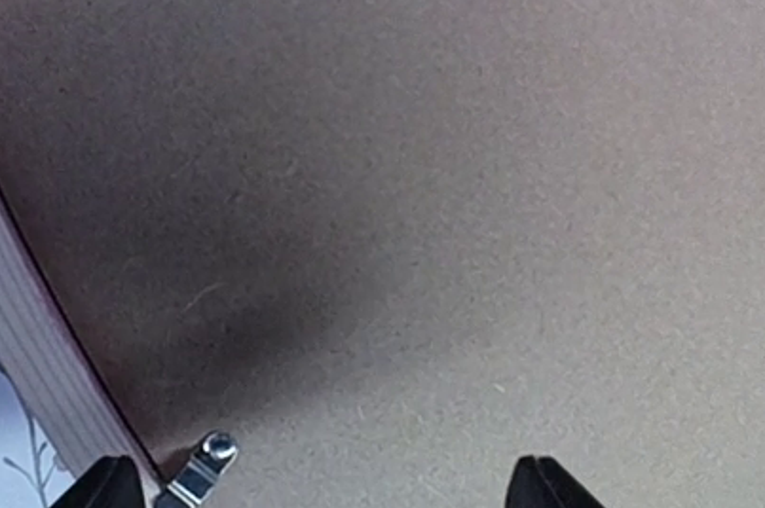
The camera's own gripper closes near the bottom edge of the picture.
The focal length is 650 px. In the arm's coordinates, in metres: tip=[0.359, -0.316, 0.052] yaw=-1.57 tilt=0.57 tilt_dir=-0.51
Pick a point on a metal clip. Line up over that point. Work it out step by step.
Metal clip: at (192, 486)
Where the gripper would land: (273, 416)
Error right in the picture ≈ -0.018 m
Error up in the picture ≈ -0.014 m
Picture right, in the arm's axes = (cos(yaw), sin(yaw)) = (cos(-1.57), sin(-1.57)) = (0.001, -1.000)
Picture up, in the arm's axes = (-sin(yaw), cos(yaw)) = (1.000, 0.001)
Move = error right * picture right + error up * picture up = -0.018 * (0.001, -1.000) + (-0.014) * (1.000, 0.001) = (-0.014, 0.018) m
Target = tip + move = (0.359, -0.316) + (-0.014, 0.018) = (0.345, -0.298) m
Distance to move = sqrt((-0.014)^2 + 0.018^2) = 0.023 m
Lined up before the move (within 0.02 m)? 0.023 >= 0.02, so no
